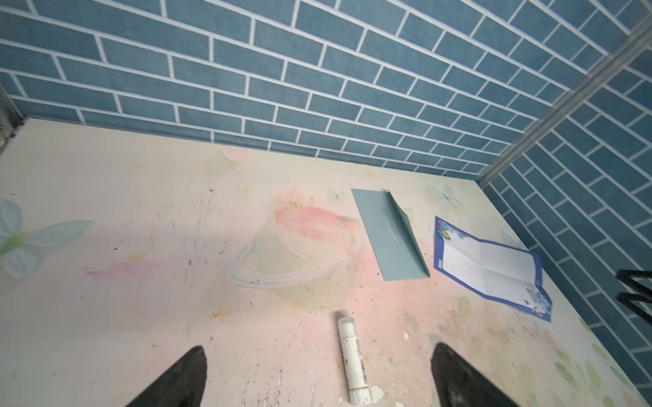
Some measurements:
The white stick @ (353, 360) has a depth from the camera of 30.2 centimeters.
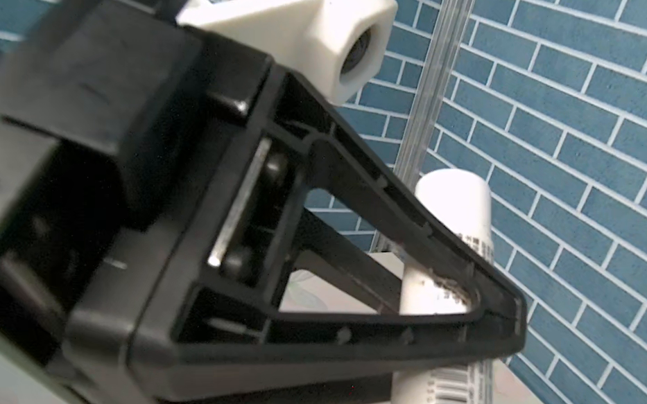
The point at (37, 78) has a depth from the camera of 7.7 centimeters.
